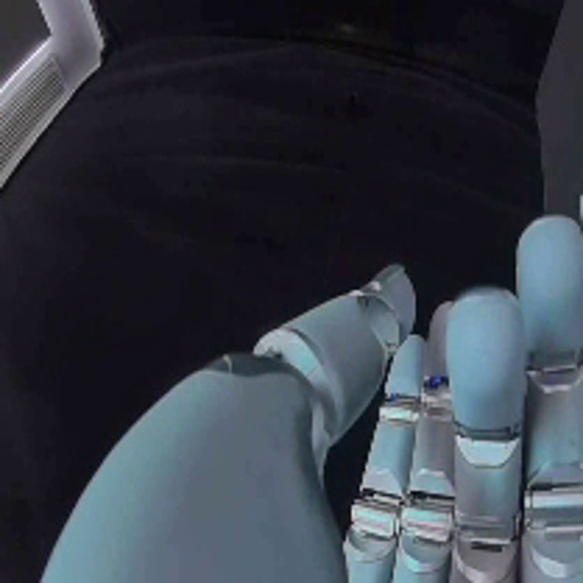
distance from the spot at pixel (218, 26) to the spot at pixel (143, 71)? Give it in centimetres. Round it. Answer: 29 cm
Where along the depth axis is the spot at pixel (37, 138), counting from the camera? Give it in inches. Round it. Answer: 54 in
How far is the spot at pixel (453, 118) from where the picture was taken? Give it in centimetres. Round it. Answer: 75 cm
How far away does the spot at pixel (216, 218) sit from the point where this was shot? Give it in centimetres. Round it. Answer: 75 cm
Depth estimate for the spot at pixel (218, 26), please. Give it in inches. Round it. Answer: 50 in
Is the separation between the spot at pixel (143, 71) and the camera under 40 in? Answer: no
